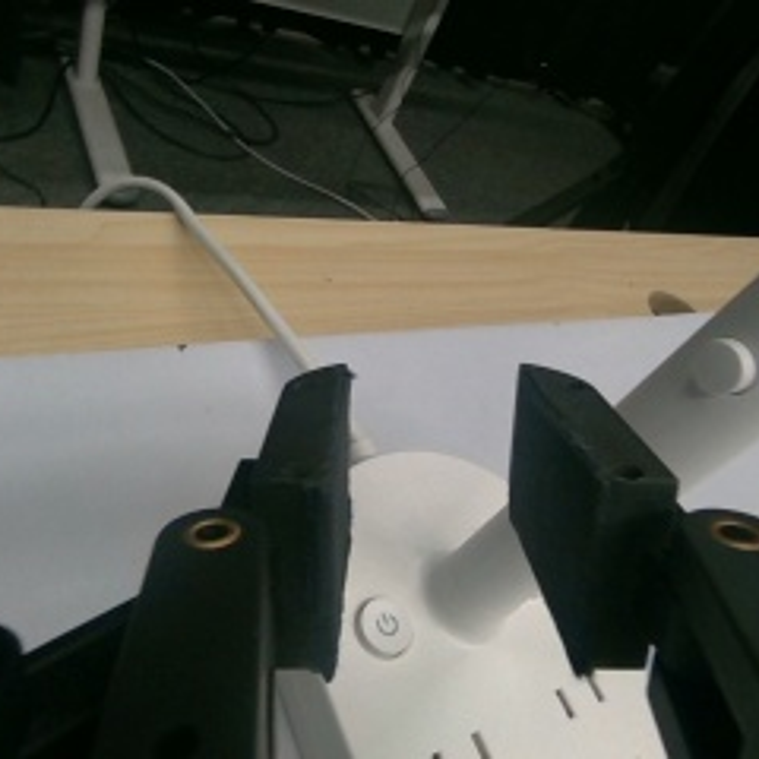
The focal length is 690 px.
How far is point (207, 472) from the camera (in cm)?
22.7
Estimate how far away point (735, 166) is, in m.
1.25
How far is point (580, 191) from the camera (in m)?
1.53
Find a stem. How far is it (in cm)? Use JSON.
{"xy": [482, 577], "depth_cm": 17.4}
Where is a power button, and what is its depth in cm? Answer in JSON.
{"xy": [384, 624], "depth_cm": 18.1}
